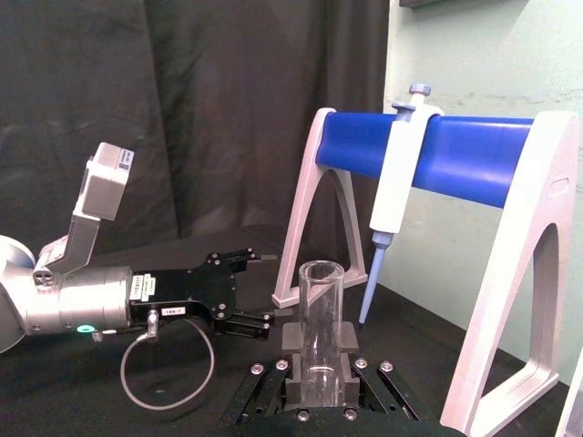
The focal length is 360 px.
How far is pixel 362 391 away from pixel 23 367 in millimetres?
441

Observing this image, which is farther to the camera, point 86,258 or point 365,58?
point 365,58

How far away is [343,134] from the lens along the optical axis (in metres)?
0.435

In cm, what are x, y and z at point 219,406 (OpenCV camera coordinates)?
(-7.0, 18.6, 35.4)

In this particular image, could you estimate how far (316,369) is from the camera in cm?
14.2

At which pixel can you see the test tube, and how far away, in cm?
(322, 314), 13.8 cm

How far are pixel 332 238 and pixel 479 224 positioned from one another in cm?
35.2

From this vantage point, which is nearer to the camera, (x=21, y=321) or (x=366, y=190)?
(x=21, y=321)

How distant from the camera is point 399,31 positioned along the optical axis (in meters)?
0.800

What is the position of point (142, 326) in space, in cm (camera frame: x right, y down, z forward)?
(-14.9, 10.8, 35.8)

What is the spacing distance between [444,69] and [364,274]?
1.515 feet

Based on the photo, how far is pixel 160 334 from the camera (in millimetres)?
459

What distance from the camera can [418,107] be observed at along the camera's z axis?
31.9cm

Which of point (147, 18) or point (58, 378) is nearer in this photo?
point (58, 378)

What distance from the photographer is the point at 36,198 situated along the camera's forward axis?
619 millimetres

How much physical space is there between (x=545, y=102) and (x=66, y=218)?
860 mm

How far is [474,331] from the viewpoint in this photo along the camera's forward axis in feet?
0.921

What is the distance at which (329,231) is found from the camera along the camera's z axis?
3.066 ft
